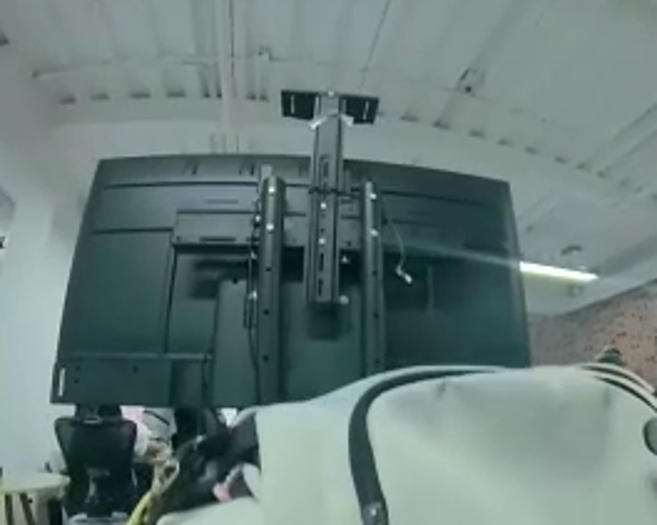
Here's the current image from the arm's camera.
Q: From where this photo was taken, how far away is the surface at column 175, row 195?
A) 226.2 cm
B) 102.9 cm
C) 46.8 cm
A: B
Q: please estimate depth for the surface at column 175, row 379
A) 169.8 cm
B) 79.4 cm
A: B
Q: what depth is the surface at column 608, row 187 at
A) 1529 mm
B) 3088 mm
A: B
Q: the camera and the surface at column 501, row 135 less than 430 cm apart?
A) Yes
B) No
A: A
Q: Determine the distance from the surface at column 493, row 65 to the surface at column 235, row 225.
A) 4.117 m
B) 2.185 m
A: B
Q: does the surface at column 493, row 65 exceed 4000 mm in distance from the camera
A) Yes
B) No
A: B
